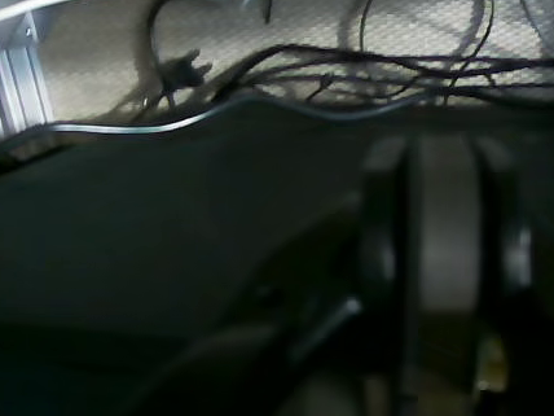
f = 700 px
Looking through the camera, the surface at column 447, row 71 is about 676 mm away.
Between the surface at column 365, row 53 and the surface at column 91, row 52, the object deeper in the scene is the surface at column 91, row 52.
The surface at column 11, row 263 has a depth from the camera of 398 mm.
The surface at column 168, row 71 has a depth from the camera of 781 mm.
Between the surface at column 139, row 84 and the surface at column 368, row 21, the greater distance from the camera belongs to the surface at column 139, row 84.
